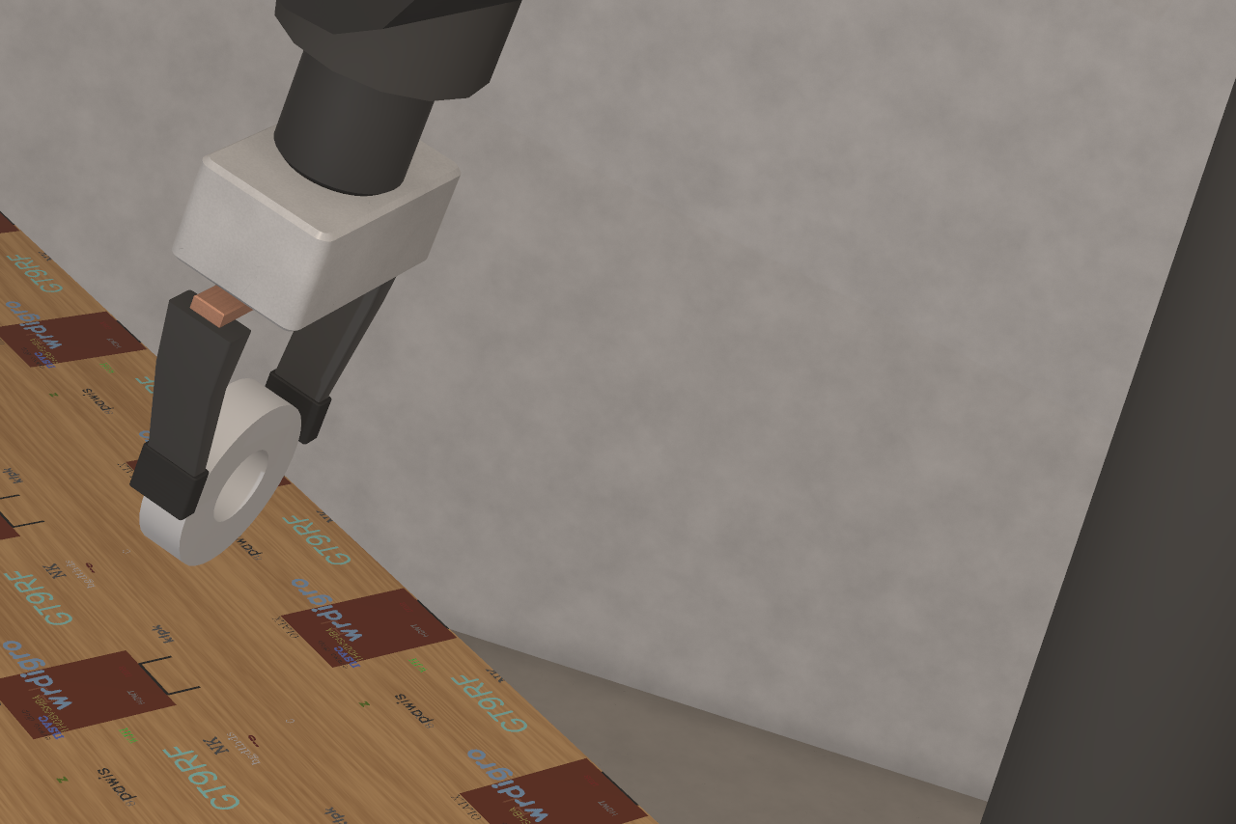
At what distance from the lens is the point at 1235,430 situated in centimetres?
75.4

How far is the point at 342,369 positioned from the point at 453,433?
2033 mm

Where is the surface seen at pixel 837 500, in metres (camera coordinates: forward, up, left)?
(3.033, -0.092, -0.229)

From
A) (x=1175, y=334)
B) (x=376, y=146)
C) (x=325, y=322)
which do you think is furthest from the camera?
(x=325, y=322)

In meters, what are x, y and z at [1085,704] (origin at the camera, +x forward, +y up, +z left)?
(0.808, -0.081, -0.130)

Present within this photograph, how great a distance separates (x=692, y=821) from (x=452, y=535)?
0.43 m

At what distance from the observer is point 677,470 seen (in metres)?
3.07

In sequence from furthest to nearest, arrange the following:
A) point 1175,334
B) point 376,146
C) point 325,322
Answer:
point 325,322
point 376,146
point 1175,334

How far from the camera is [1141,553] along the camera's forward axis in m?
0.78

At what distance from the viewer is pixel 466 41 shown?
95.7cm

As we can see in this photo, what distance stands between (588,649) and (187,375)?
7.253 feet

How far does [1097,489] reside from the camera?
81.2 cm

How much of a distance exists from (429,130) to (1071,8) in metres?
0.68

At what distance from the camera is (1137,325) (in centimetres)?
286.1

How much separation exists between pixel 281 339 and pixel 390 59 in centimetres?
221.7

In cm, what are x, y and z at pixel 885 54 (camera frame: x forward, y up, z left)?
(282.4, 34.7, -26.0)

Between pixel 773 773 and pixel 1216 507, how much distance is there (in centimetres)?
236.4

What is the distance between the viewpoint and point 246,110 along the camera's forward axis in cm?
304.9

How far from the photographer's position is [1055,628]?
822 millimetres

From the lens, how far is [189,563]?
108.5 centimetres

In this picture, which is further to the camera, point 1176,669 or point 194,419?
point 194,419

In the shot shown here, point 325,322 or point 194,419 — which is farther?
point 325,322
